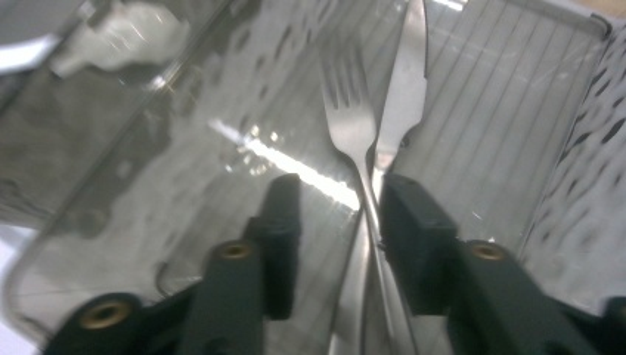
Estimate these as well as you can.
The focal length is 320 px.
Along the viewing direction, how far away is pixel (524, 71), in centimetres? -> 18.2 centimetres
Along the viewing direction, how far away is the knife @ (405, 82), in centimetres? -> 18.0 centimetres
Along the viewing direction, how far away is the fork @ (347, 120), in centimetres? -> 17.3 centimetres
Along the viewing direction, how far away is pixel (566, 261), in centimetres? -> 12.1 centimetres
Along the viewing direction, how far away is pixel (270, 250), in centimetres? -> 7.5 centimetres
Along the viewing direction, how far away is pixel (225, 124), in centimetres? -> 17.9 centimetres
